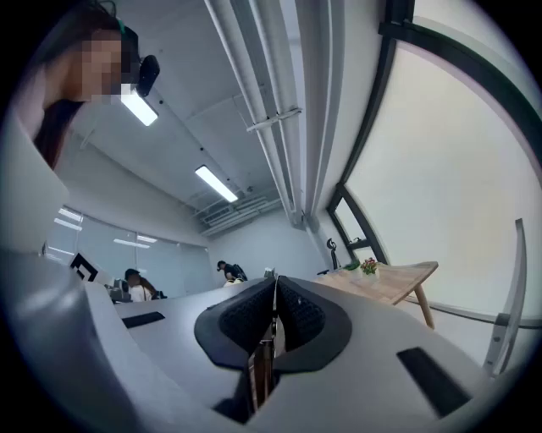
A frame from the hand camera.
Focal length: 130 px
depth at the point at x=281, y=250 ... 349.8 cm.
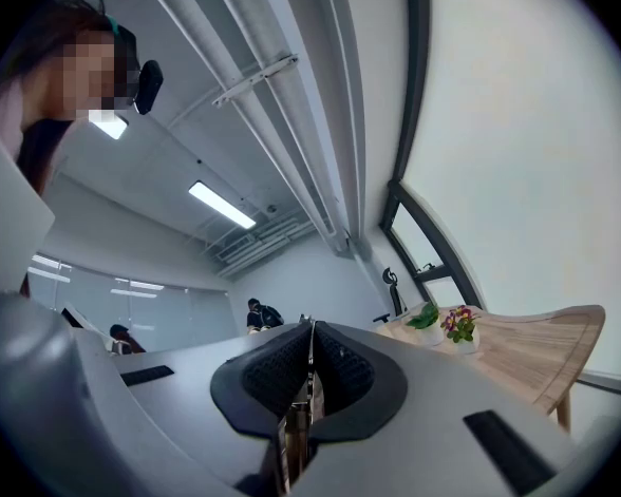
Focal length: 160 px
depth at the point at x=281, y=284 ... 347.0 cm.
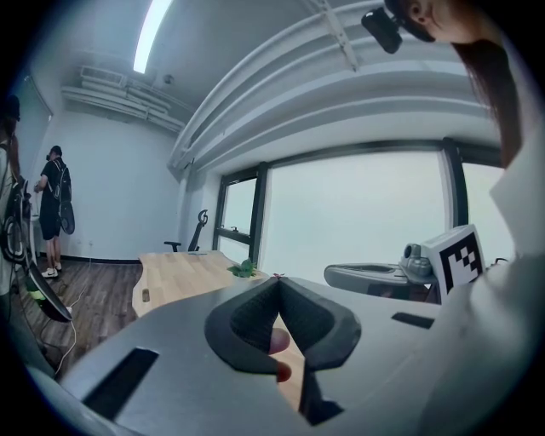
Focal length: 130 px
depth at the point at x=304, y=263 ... 109.6 cm.
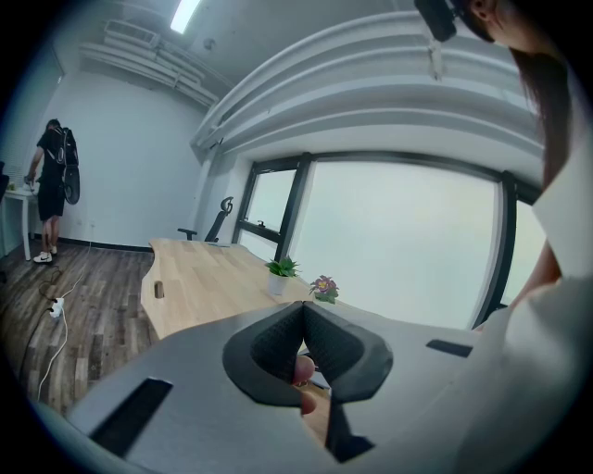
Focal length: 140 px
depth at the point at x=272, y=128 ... 125.4 cm.
